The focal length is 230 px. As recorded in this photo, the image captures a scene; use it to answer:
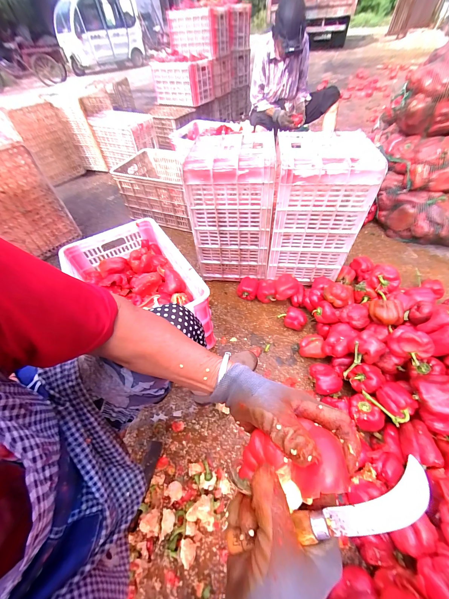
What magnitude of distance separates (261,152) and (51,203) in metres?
1.155

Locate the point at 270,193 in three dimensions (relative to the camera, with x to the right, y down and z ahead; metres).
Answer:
(0.147, -0.342, 0.725)

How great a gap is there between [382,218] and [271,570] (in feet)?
4.905

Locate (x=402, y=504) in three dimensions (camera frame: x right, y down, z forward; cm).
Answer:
(13.4, 15.5, 17.1)

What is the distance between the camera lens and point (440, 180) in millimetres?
1036

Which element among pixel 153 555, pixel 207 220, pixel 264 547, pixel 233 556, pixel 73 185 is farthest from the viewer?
pixel 73 185

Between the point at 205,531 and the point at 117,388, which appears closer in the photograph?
the point at 117,388

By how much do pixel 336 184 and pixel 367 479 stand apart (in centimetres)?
78.6

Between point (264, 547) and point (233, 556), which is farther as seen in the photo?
point (233, 556)

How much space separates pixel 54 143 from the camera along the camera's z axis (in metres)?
1.960

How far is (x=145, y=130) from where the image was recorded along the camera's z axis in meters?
1.914

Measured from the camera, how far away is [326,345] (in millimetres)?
720

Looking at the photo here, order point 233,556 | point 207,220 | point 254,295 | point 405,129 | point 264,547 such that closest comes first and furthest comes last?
1. point 264,547
2. point 233,556
3. point 207,220
4. point 254,295
5. point 405,129

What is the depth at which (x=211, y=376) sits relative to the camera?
0.281m

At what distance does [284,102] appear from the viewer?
1.679 m

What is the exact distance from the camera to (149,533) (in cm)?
54.3

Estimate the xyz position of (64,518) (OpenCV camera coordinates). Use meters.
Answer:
(-0.199, 0.272, 0.280)

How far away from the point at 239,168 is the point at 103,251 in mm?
611

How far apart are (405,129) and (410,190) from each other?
31.6cm

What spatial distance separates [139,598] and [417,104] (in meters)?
1.925

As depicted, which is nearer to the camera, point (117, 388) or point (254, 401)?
point (254, 401)

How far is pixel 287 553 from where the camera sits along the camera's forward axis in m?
0.167

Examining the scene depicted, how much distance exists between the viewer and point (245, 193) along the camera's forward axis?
73.4cm
